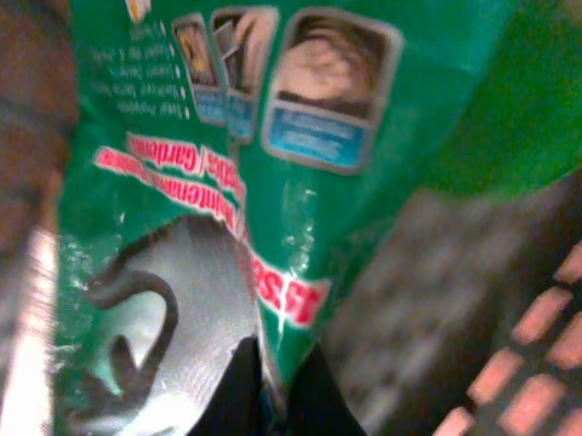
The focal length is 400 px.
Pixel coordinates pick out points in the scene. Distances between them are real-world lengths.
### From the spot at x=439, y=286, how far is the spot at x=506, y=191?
2.3 in

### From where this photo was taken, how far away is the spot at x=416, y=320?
8.3 in

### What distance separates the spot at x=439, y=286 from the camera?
8.3 in

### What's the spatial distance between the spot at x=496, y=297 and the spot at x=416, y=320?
1.7 in

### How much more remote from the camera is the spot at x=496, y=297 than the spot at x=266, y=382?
5.4 in

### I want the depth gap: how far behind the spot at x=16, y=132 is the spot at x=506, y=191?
2.3 in

